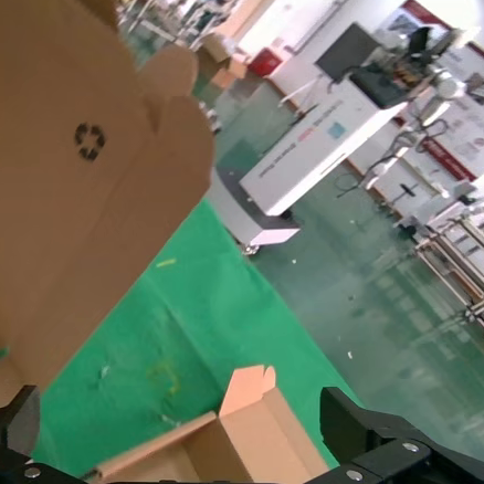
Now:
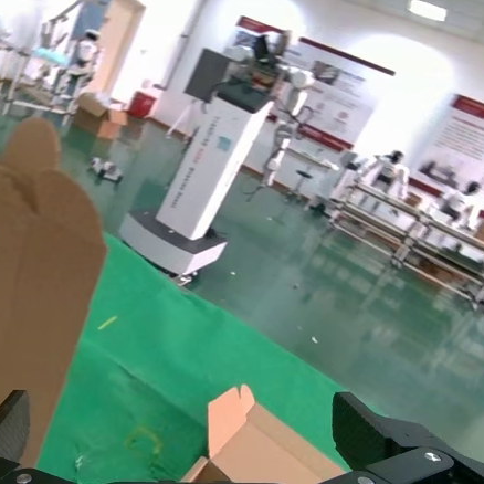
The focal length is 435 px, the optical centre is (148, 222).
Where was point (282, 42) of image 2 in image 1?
[446, 41]
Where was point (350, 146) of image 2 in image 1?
[473, 178]
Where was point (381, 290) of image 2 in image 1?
[440, 335]
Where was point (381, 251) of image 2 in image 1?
[458, 297]
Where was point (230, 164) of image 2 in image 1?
[335, 153]
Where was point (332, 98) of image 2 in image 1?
[474, 120]
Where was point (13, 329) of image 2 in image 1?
[95, 236]
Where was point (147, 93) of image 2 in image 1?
[275, 53]
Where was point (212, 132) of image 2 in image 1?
[329, 114]
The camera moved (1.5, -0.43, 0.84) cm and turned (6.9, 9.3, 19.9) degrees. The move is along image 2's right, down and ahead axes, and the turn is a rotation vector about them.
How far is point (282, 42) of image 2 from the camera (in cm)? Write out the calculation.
In image 1: (446, 41)
Lens distortion: small
Without the rotation = (446, 41) rotated by (-6.9, -9.3, -19.9) degrees = (283, 43)
Parallax in x = 283 - 282 = 1 px, too small to triangulate
Estimated depth: about 252.1 cm
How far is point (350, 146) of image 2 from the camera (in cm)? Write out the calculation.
In image 1: (473, 178)
Lens distortion: too large to triangulate
Estimated depth: about 605.1 cm
